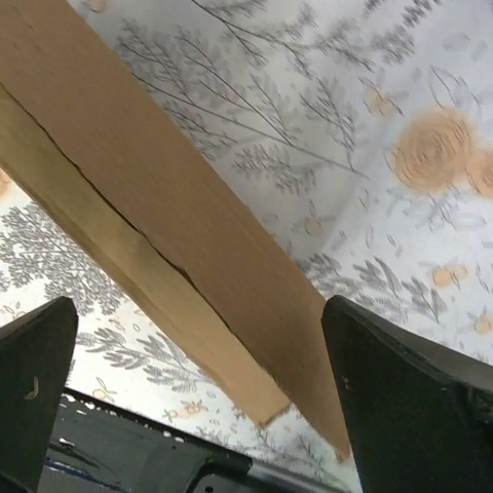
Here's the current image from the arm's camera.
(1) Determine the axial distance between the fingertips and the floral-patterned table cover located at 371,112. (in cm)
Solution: roughly 13.1cm
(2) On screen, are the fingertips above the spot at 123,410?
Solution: yes
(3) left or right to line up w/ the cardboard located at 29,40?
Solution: left
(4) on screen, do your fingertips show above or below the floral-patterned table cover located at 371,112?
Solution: below
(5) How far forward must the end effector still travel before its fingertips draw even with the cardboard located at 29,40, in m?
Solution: roughly 0.046m
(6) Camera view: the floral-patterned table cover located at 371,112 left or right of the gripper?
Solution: right
